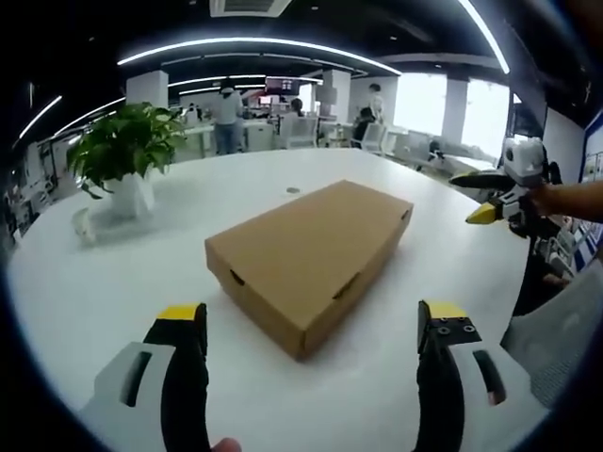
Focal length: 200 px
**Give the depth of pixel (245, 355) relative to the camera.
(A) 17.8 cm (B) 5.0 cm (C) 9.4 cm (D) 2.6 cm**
(A) 17.8 cm

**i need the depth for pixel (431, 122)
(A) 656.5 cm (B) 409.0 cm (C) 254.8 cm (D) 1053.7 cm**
(B) 409.0 cm

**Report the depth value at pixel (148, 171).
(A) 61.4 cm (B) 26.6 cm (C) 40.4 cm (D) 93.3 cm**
(C) 40.4 cm

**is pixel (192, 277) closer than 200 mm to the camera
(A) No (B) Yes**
(A) No

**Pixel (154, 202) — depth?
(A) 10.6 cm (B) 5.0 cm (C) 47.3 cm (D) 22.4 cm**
(C) 47.3 cm

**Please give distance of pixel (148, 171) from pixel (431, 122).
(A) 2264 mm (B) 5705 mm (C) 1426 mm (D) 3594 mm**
(B) 5705 mm

